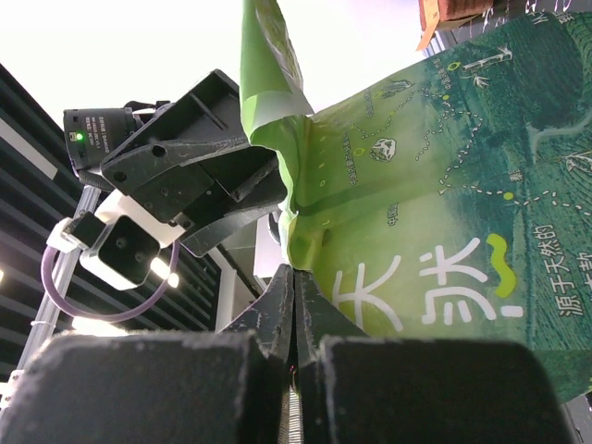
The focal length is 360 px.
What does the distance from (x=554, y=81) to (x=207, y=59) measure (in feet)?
2.45

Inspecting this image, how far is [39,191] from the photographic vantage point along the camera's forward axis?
80.87 inches

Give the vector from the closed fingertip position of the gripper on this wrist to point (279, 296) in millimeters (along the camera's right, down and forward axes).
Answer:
(-4, 1, -45)

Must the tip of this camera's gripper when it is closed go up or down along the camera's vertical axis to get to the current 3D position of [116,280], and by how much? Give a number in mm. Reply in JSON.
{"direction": "down", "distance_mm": 20}

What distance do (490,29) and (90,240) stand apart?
1.577 feet

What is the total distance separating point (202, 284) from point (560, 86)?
374.0 centimetres

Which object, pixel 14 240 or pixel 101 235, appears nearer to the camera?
pixel 101 235

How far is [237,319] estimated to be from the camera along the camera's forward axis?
3.50 inches

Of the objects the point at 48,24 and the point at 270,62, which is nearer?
the point at 270,62

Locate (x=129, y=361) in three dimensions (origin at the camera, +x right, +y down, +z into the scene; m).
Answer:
(-0.015, 0.012, 0.032)

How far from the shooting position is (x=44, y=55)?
0.75 meters

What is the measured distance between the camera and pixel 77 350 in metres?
0.03

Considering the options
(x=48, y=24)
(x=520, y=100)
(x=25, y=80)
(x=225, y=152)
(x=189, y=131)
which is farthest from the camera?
(x=25, y=80)

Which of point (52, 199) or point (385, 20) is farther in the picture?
point (52, 199)

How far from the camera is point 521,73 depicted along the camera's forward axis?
0.17 meters

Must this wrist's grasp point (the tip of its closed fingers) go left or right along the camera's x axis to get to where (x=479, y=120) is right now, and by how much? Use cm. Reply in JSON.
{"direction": "right", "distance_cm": 8.4}

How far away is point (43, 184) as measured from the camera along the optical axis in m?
2.04

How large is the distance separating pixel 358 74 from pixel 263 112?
2.539 feet

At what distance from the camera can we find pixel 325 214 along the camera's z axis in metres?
0.17

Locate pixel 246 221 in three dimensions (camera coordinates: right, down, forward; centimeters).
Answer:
(-3.8, -0.3, 25.9)

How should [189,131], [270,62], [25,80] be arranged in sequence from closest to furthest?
[270,62], [189,131], [25,80]

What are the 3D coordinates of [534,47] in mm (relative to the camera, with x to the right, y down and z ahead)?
(114, -86, 173)

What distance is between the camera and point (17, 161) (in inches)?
74.98

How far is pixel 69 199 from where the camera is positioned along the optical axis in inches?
83.85

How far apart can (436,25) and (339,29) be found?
1.127ft

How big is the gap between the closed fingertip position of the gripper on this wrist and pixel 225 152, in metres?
0.09

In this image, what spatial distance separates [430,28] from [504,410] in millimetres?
533
